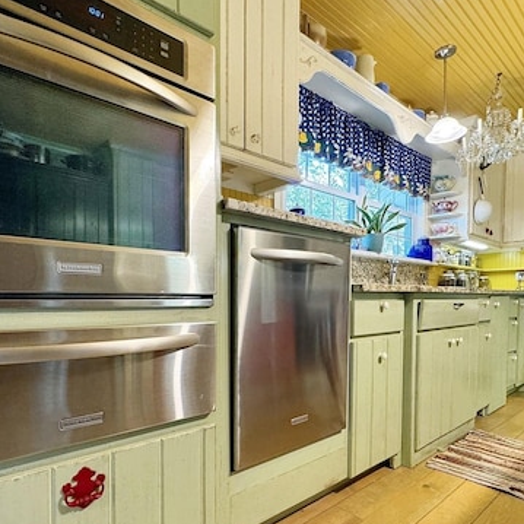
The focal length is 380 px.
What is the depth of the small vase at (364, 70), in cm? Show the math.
Endpoints: (368, 54), (369, 82)
Physical span ≈ 16.4 cm
Span in pixels = √((369 − 368)² + (82 − 54)²) = 28 px
Depth = focal length × physical span / span in pixels = 380 × 16.4 / 28 = 222.6 cm
